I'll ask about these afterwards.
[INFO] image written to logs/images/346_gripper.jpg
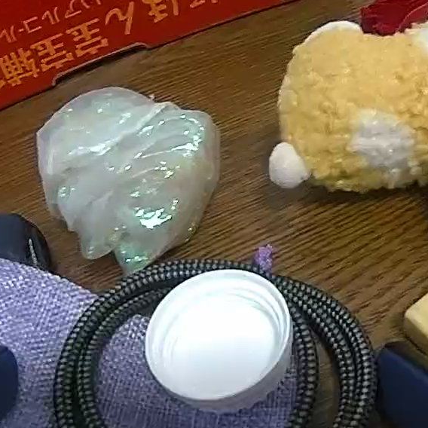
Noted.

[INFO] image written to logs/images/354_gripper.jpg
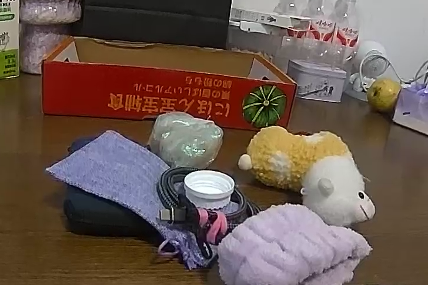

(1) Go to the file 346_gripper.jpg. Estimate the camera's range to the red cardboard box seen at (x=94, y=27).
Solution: The depth is 12 in.
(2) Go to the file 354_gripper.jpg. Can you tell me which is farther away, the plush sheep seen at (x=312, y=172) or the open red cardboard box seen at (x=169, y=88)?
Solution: It would be the open red cardboard box.
